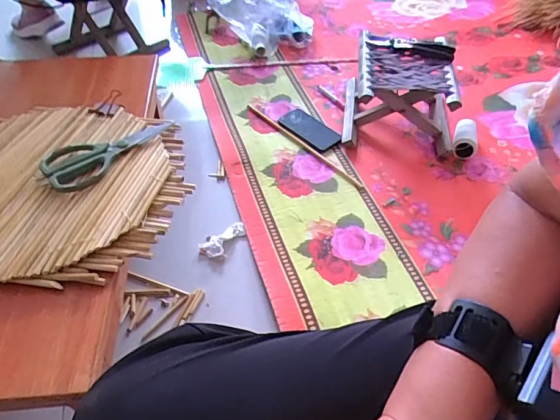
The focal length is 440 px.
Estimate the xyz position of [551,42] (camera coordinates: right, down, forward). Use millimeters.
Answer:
(832, -513, 1341)

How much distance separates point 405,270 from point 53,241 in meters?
0.590

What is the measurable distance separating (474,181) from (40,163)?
0.845 m

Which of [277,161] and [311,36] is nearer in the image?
[277,161]

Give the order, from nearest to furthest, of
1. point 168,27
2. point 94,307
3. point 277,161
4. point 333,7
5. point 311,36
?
point 94,307 → point 277,161 → point 311,36 → point 333,7 → point 168,27

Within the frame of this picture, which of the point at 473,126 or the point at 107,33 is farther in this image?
the point at 107,33

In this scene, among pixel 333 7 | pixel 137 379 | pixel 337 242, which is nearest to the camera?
pixel 137 379

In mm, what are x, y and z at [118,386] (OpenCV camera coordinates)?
(-106, 115, 287)

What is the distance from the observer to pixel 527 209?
1.026 ft

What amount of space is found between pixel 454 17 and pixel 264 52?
0.594 m

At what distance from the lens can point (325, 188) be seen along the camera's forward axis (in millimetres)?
950

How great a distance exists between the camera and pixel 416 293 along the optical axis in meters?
0.779

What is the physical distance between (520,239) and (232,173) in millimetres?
734

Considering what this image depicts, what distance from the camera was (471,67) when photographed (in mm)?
1227

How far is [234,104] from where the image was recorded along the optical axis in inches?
44.35

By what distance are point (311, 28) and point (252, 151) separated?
492 millimetres

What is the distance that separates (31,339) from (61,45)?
3.797ft

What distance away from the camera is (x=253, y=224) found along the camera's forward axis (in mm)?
882

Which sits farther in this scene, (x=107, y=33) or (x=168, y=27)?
(x=168, y=27)

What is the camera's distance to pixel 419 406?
24.7cm

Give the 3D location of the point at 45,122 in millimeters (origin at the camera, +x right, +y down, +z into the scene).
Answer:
(-390, -146, 729)

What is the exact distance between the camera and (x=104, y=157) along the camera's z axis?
646 millimetres

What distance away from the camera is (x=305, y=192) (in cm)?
94.8
